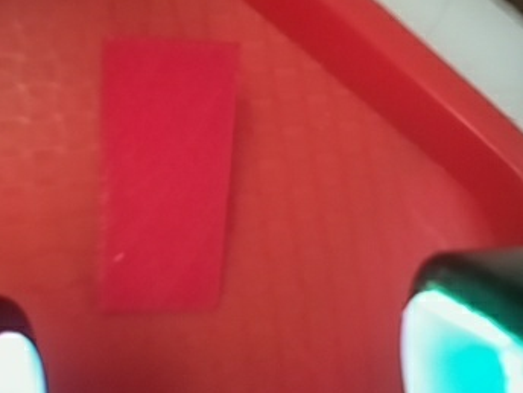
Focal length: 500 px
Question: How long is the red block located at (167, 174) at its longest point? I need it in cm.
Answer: approximately 6.6 cm

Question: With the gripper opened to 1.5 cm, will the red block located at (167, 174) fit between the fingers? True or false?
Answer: false

